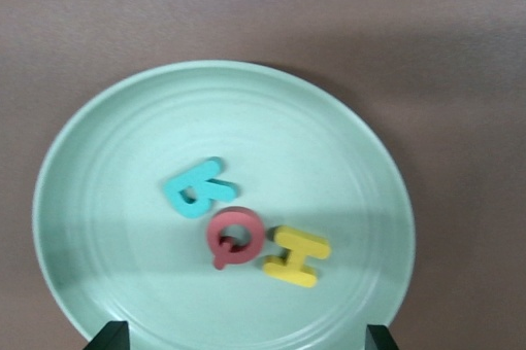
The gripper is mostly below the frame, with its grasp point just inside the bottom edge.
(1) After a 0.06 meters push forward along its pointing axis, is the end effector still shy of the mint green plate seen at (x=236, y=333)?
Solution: Yes.
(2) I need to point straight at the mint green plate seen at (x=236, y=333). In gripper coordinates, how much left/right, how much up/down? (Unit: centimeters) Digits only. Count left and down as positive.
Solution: +1.3, +3.4
